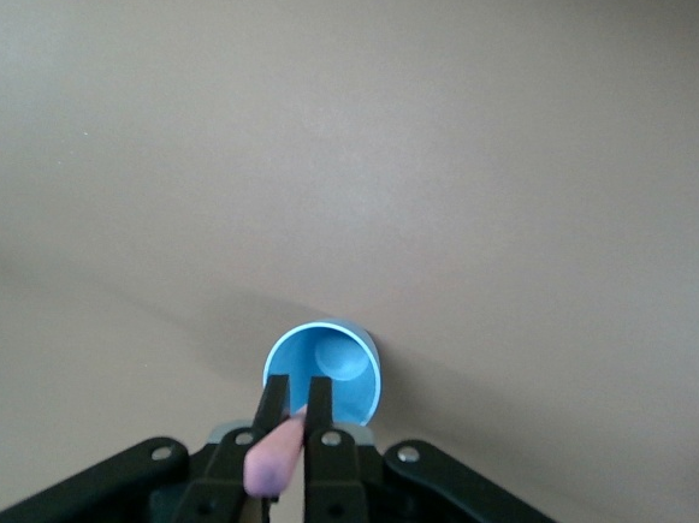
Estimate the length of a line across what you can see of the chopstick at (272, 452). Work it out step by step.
Real span: about 1.1 cm
Endpoints: (253, 447), (298, 459)
Span in the image = sqrt((298 - 253)^2 + (459 - 447)^2) = 47 px
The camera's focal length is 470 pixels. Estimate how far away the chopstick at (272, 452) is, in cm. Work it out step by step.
Depth = focal length * real span / span in the image = 470 * 1.1 / 47 = 11.0 cm
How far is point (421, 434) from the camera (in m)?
0.399
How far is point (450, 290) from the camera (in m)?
0.400
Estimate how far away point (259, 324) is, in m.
0.426
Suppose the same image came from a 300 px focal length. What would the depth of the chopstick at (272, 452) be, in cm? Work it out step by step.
Depth = focal length * real span / span in the image = 300 * 1.1 / 47 = 7.0 cm
